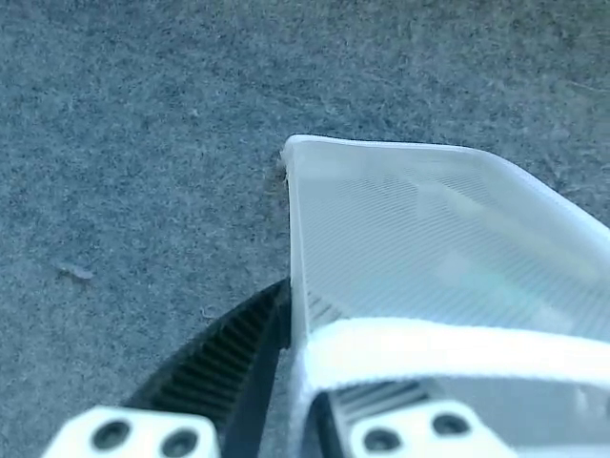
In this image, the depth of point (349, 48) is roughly 0.28 m.
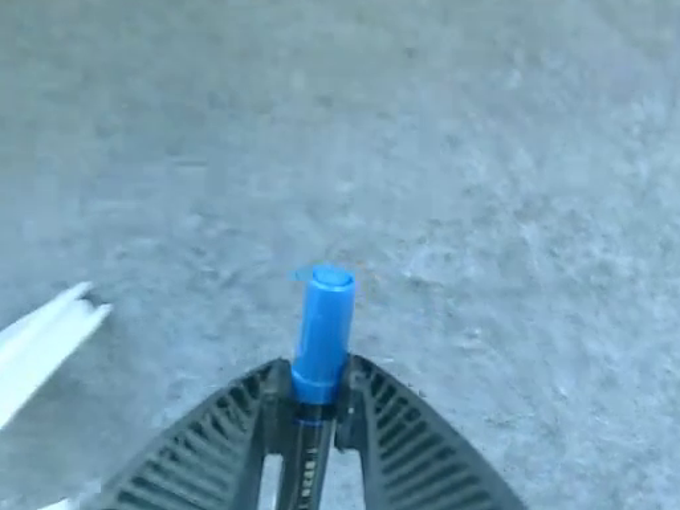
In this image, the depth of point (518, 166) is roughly 0.24 m.
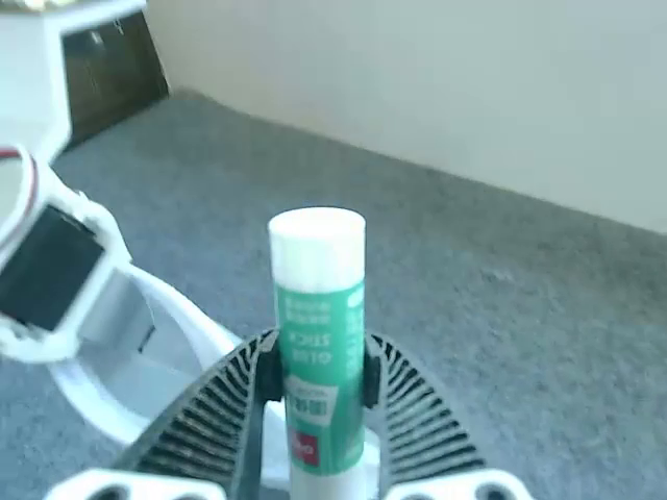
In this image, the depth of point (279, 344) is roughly 0.12 m.
